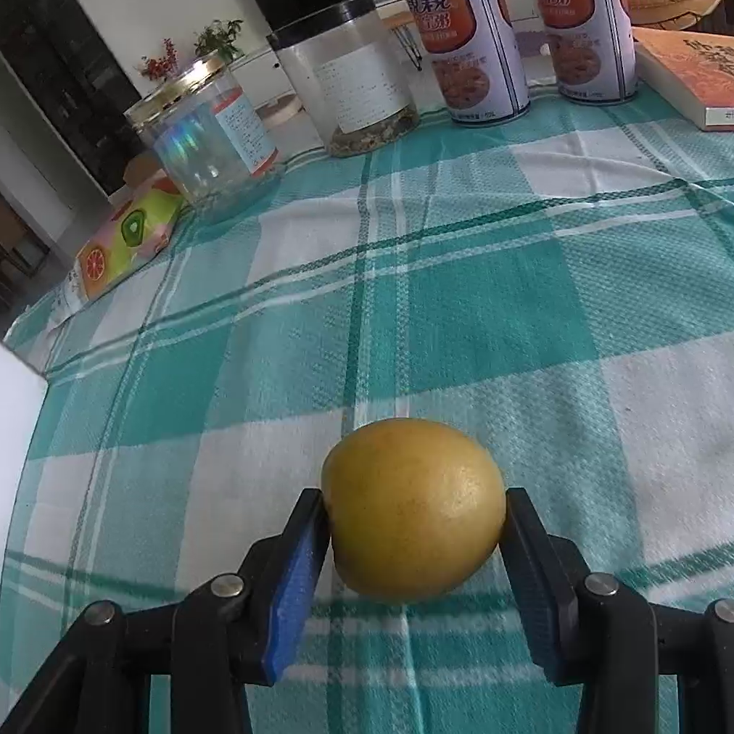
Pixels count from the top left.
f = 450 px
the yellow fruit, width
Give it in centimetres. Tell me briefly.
Best guess: 4.3 centimeters.

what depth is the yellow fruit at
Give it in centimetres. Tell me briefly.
Somewhere near 9.4 centimeters.

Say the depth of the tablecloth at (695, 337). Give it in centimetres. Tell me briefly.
Depth: 14.2 centimeters.

